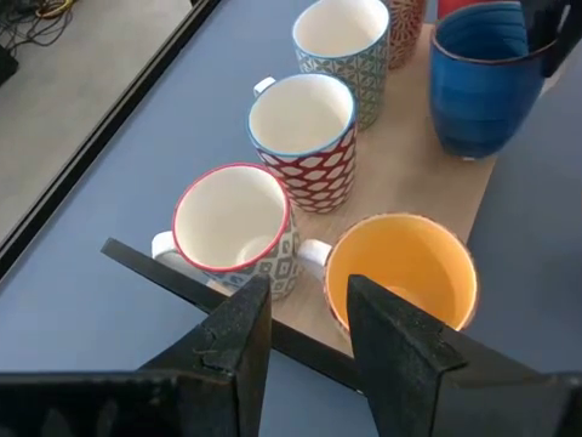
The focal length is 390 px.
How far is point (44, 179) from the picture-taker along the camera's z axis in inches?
66.12

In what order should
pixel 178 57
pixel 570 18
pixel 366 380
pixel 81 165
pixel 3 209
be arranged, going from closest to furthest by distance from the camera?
pixel 366 380 → pixel 570 18 → pixel 81 165 → pixel 178 57 → pixel 3 209

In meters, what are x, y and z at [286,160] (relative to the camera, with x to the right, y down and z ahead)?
(-0.004, -0.042, 0.285)

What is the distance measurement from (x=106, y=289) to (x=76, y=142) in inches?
62.54

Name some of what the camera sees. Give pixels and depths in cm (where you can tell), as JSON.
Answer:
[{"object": "red-dotted mug", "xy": [303, 140]}, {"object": "red-rimmed mug", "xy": [235, 231], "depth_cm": 33.0}]

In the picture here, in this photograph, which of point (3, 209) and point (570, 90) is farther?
point (3, 209)

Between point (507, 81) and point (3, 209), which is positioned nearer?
point (507, 81)

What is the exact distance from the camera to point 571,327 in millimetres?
322

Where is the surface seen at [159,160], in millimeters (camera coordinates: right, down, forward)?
(-171, -75, 502)

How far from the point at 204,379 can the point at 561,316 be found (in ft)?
1.218

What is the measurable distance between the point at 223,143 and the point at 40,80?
2078 mm

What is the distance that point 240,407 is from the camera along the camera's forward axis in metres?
0.061

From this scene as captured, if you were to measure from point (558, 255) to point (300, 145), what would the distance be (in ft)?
0.803

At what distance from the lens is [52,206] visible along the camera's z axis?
494 mm

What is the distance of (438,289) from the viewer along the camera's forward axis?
24.6 cm

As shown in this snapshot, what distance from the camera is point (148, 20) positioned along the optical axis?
6.803ft

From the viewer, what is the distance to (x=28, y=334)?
1.367 feet

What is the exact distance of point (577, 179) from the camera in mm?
379
